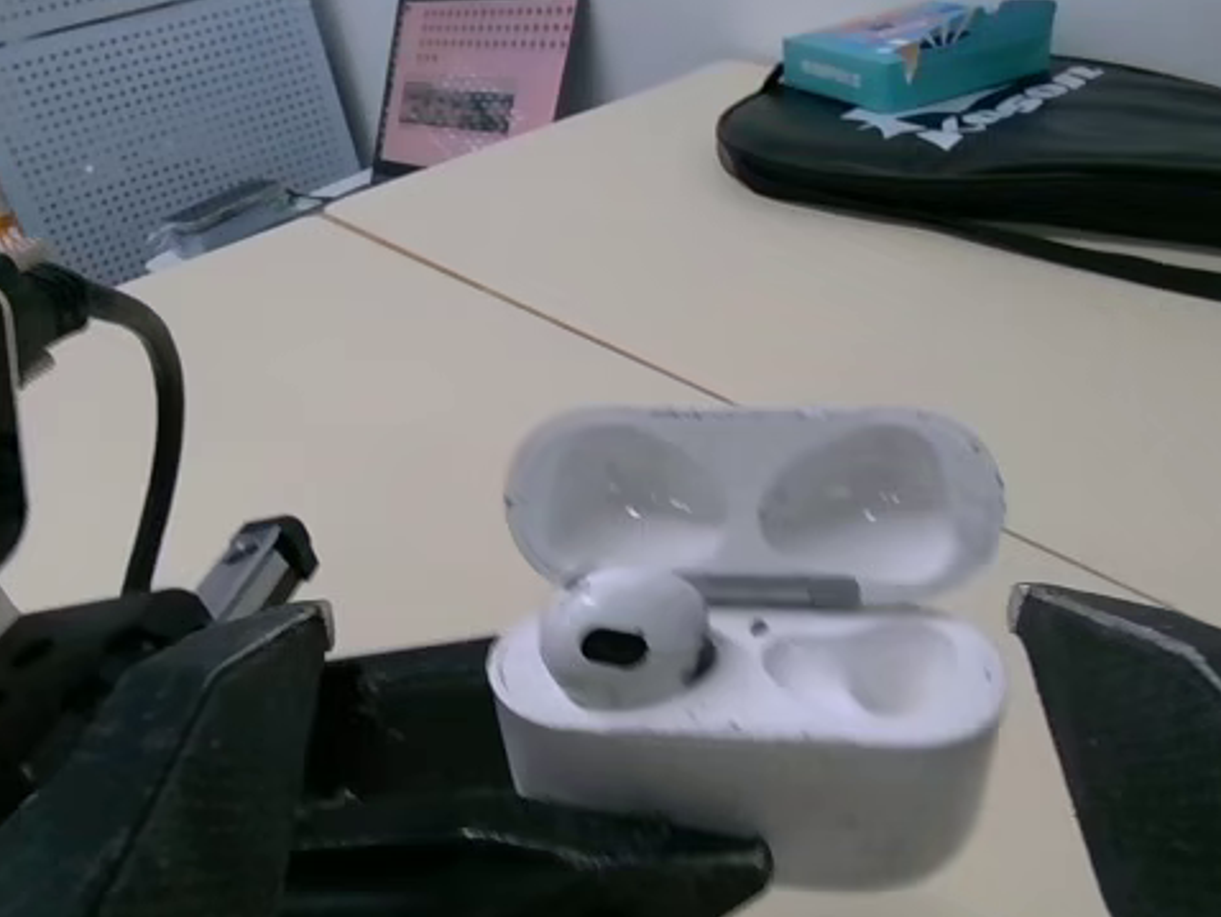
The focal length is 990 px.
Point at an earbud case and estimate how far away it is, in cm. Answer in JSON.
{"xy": [831, 739], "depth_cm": 9.0}
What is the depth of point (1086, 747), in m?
0.089
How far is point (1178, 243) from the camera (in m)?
0.453
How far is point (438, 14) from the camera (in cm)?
118.5
